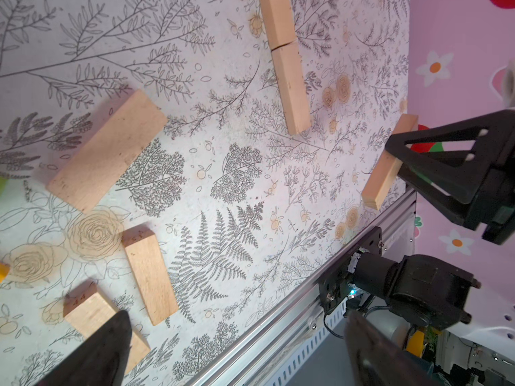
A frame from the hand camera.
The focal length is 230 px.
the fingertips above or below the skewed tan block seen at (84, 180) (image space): below
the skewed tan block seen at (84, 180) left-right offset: 0.106 m left
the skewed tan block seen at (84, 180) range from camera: 0.155 m
